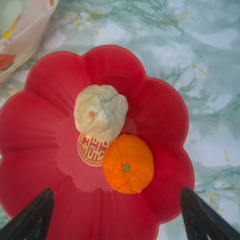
line length the gold emblem at x=91, y=151 to pixel x=63, y=231 (mm)	97
pixel x=110, y=15 depth from viewpoint (mm)	223
sensor-to-gold emblem at x=91, y=151 distance (mm)	218
distance from camera to pixel x=169, y=69 (mm)	215
farther item, pixel x=190, y=208 vs pixel x=63, y=231	pixel x=63, y=231
distance camera to pixel x=79, y=40 (mm)	226
pixel x=109, y=200 z distance from camera (mm)	206
